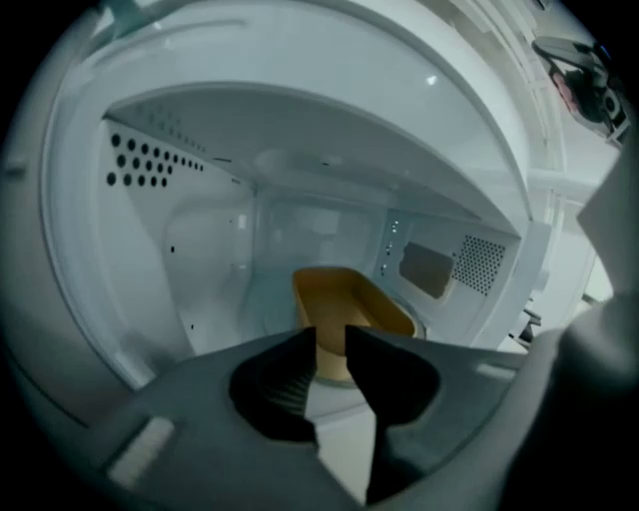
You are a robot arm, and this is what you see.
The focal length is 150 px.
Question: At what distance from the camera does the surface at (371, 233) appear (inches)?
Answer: 15.2 in.

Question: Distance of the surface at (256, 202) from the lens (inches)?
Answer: 11.9 in.

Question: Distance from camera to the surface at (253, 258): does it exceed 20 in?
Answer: Nope.

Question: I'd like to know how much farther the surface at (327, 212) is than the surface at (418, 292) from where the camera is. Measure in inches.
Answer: 3.1 in.

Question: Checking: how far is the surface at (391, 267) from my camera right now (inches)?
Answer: 13.9 in.

